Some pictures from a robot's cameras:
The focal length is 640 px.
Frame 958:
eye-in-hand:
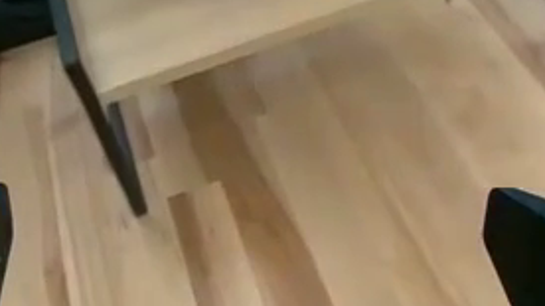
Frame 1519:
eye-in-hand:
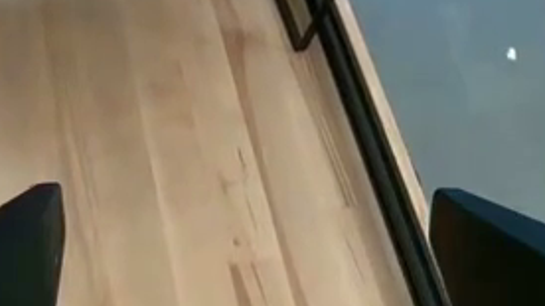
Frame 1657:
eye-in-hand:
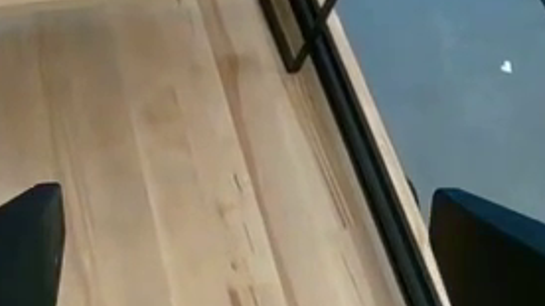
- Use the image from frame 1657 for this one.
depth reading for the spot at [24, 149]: 0.507 m.
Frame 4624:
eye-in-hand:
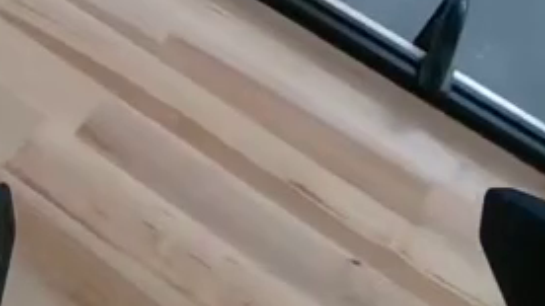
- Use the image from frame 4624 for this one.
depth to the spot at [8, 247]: 0.102 m.
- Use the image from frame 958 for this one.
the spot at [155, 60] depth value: 0.387 m.
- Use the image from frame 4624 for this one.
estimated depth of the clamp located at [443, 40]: 0.489 m.
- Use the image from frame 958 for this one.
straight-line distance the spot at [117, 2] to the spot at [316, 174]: 0.200 m.
